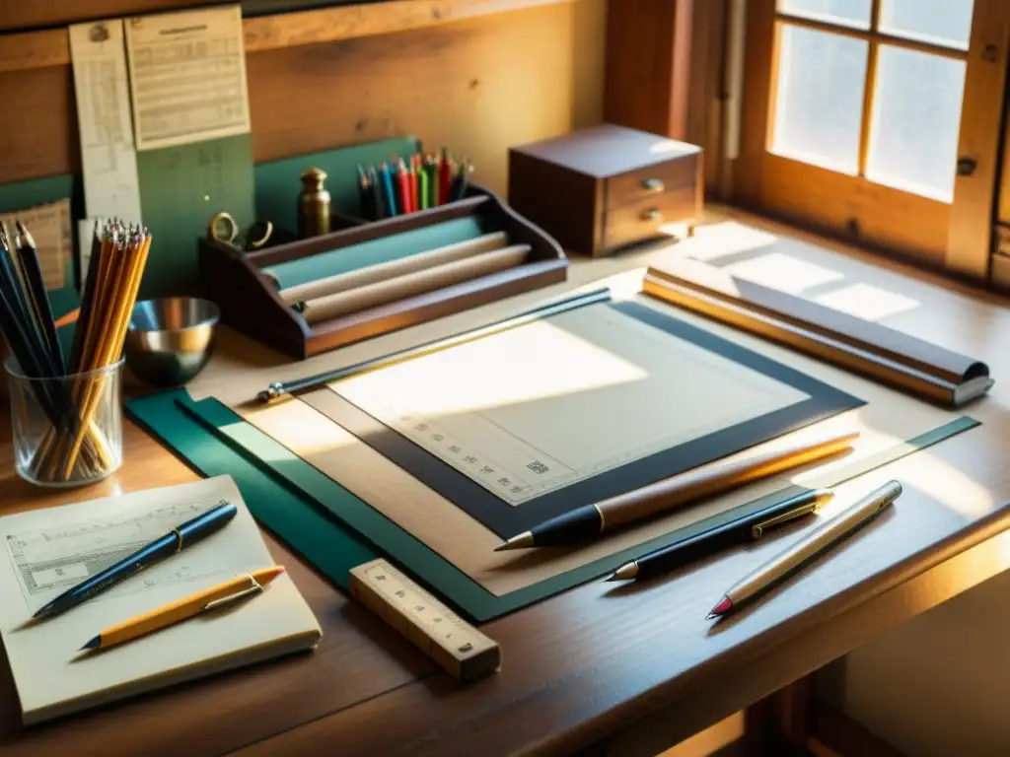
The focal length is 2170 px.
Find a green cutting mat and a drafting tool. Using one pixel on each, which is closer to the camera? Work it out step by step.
Green cutting mat: at (364, 529), depth ≈ 127.9 cm
Drafting tool: at (432, 346), depth ≈ 150.3 cm
Compare the depths: 127.9 < 150.3
Closer to the camera: green cutting mat
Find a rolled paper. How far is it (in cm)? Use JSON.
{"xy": [415, 283], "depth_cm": 156.4}
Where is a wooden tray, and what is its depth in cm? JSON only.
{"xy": [308, 341], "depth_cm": 148.8}
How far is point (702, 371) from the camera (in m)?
1.471
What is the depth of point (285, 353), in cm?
150.3
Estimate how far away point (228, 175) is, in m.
1.579
